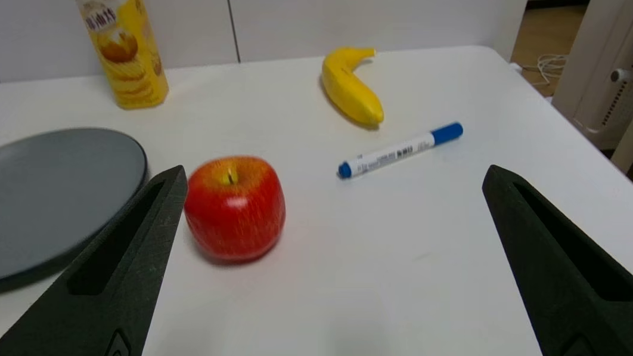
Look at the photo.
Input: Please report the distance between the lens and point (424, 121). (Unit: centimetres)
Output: Depth: 47.3 centimetres.
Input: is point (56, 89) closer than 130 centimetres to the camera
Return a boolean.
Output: True
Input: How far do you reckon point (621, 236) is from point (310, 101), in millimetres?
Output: Roughly 365 millimetres.
